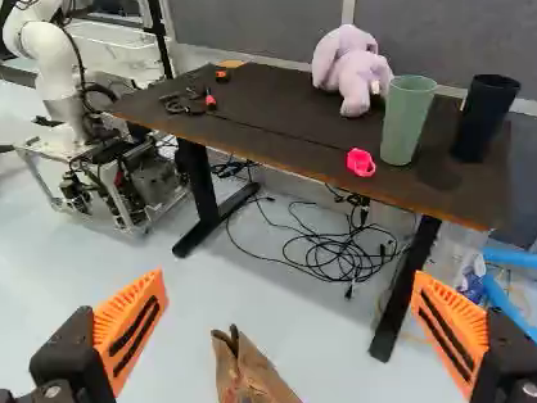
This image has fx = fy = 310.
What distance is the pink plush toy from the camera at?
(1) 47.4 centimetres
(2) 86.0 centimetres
2

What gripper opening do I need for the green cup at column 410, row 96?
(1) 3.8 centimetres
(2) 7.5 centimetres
2

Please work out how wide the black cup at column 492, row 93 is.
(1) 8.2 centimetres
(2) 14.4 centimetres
1

